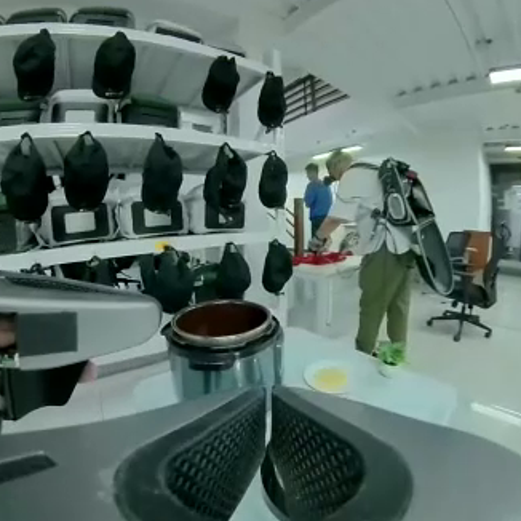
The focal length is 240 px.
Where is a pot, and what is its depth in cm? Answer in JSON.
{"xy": [222, 346], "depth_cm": 41.8}
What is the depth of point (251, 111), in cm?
137.7
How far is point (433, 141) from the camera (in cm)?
341.3
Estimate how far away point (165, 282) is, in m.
0.83
